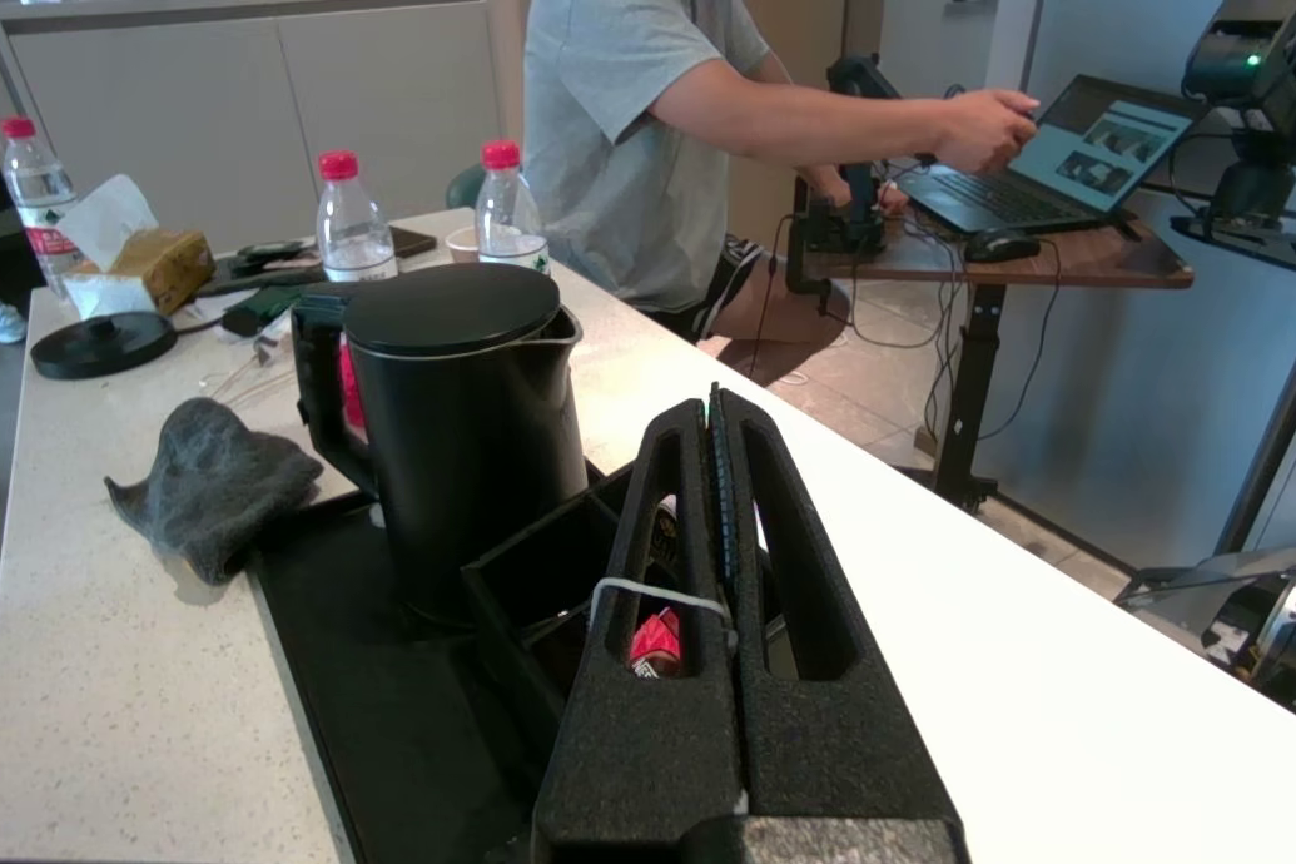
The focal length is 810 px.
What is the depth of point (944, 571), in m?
0.512
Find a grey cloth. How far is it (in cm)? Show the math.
Location: (231, 477)
Endpoints: (153, 544), (258, 433)
Span in pixels = sqrt((258 - 153)^2 + (544 - 433)^2) = 153 px
Real span: about 11.3 cm
Depth = focal length * real span / span in pixels = 810 * 11.3 / 153 = 59.8 cm
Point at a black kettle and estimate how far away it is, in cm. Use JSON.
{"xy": [465, 333], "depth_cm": 40.9}
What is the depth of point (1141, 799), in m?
0.373
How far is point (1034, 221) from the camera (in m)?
1.196
